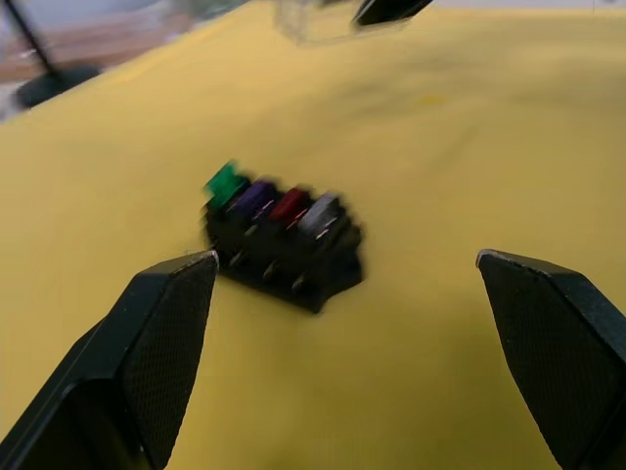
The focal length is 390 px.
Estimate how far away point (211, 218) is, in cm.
17.2
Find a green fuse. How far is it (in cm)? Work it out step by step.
Position in the image: (225, 185)
Opposite edges: (210, 199), (236, 173)
Span in the image = √((236 - 210)² + (199 - 173)²) = 37 px
True span ≈ 1.7 cm
Depth = focal length × true span / span in the image = 390 × 1.7 / 37 = 17.9 cm
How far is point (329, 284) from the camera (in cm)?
16.1
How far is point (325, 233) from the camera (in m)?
0.158
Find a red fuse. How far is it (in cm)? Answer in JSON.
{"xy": [294, 201], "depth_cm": 16.5}
